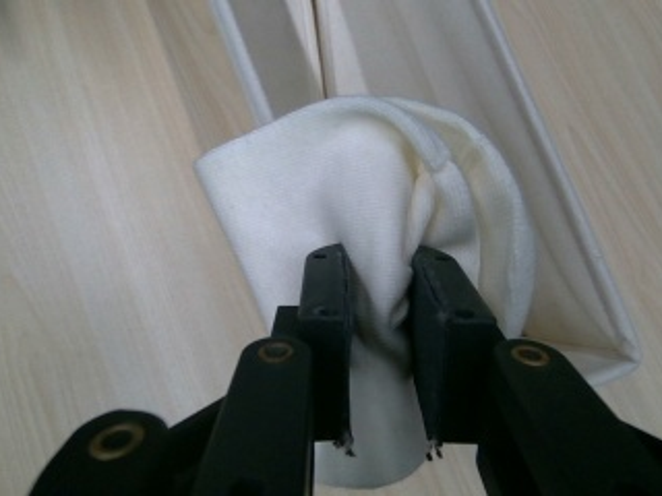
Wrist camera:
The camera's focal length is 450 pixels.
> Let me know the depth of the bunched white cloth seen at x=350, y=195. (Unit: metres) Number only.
0.097
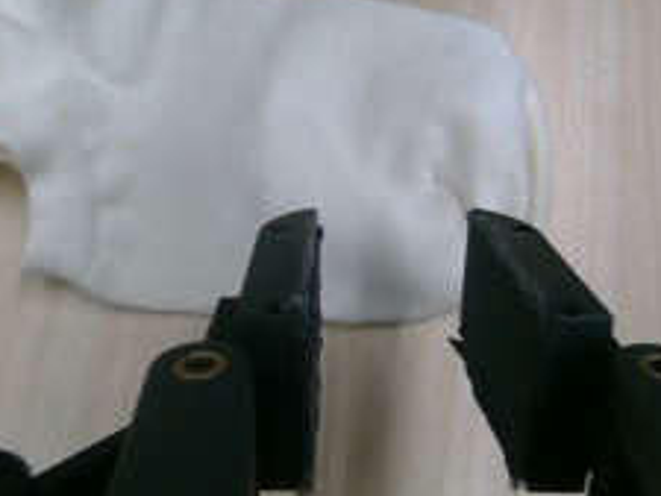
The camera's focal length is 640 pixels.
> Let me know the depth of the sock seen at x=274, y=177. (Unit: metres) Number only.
0.152
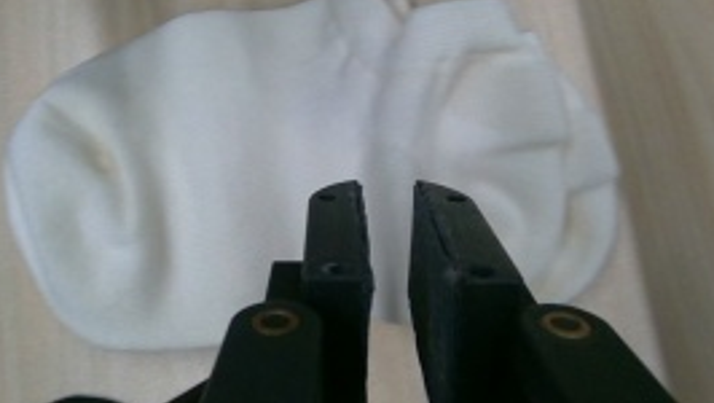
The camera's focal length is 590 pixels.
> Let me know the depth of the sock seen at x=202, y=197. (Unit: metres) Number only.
0.159
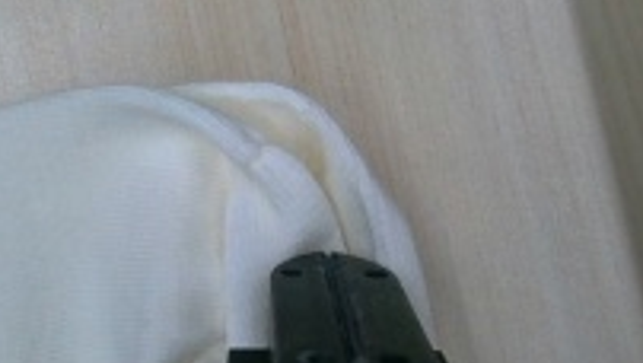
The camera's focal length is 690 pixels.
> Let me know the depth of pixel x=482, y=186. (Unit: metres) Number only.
0.137
